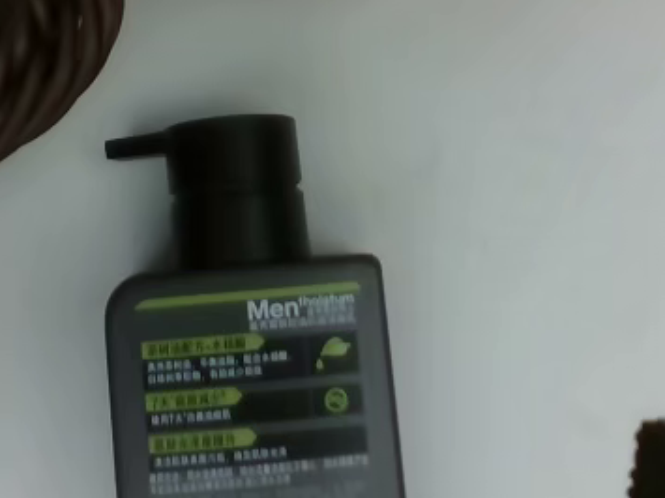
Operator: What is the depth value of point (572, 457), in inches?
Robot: Looks like 4 in.
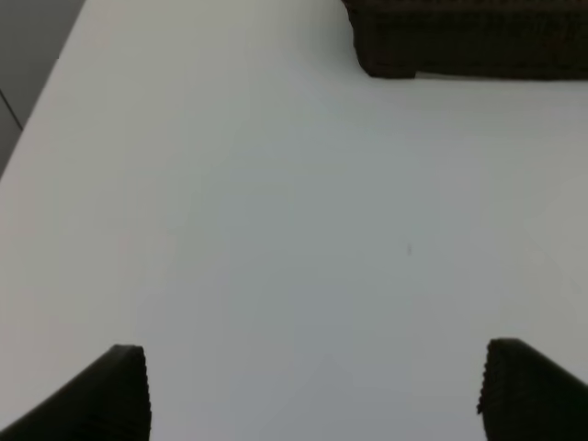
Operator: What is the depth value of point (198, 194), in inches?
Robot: Looks like 16 in.
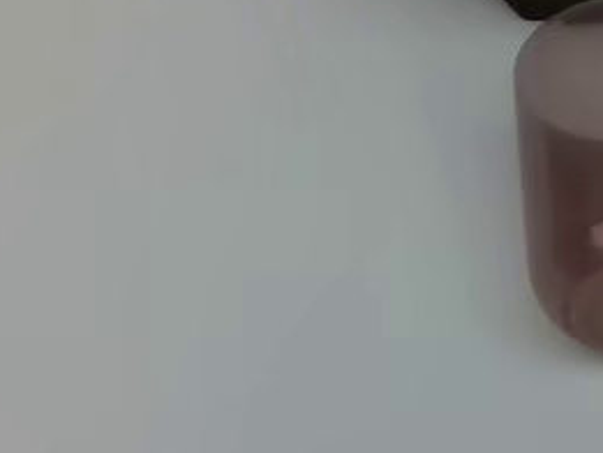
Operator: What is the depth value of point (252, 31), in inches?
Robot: Looks like 21 in.
